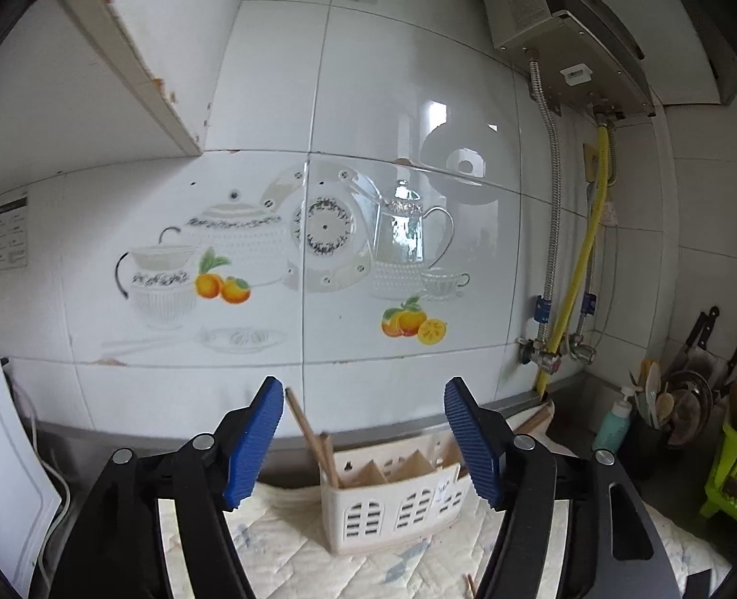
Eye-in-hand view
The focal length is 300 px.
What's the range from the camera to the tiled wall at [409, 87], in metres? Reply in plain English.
The tiled wall at [409, 87] sits about 0.330 m away.

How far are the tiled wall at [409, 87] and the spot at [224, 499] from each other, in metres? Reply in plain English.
Somewhere around 0.442 m.

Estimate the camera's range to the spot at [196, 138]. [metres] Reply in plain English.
Approximately 0.230 m.

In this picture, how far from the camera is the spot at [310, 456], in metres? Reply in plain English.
About 0.359 m from the camera.

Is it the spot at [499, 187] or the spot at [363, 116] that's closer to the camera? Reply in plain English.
That would be the spot at [363, 116].

